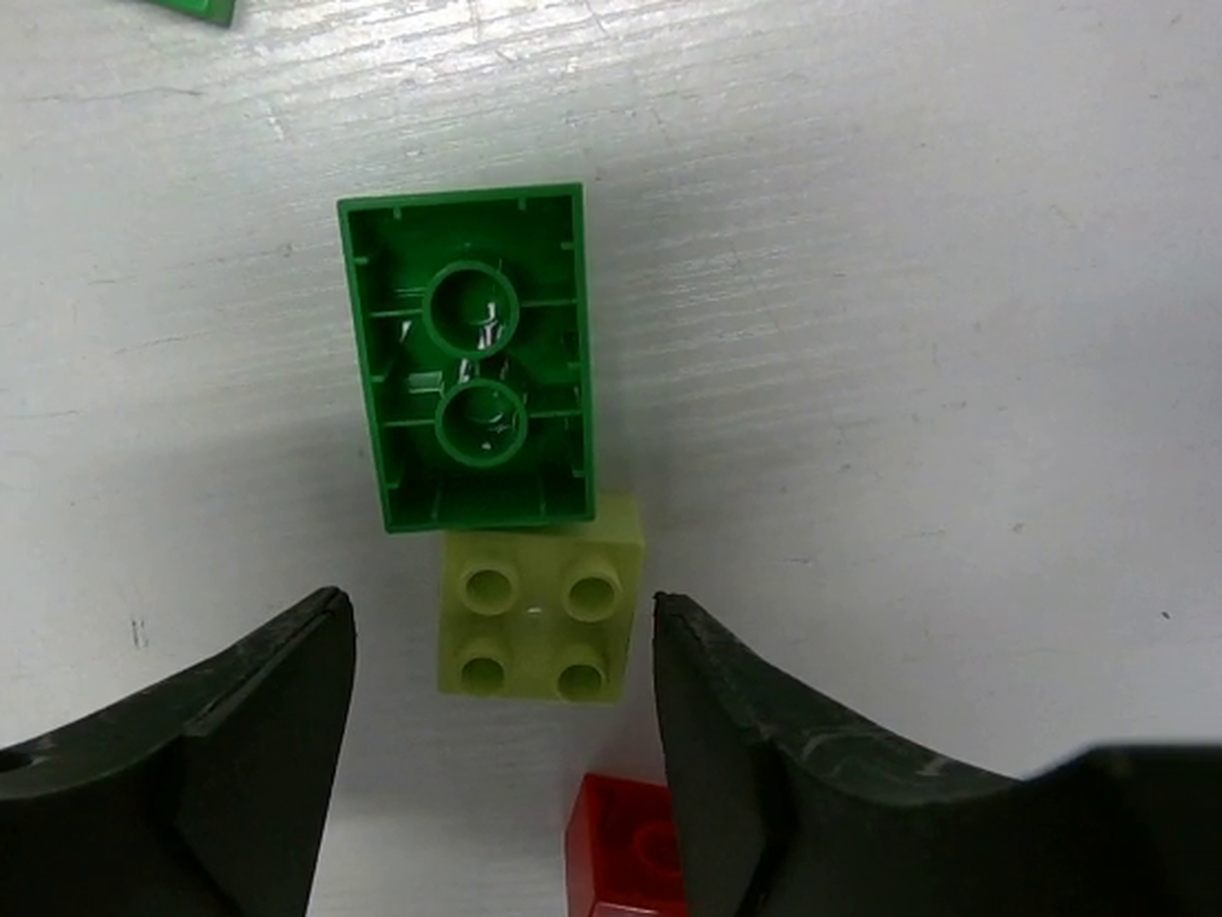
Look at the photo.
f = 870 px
required jaw opening for the green brick at 467,283 - 0.031 meters
the green brick at 467,283 z distance from camera - 0.119 meters
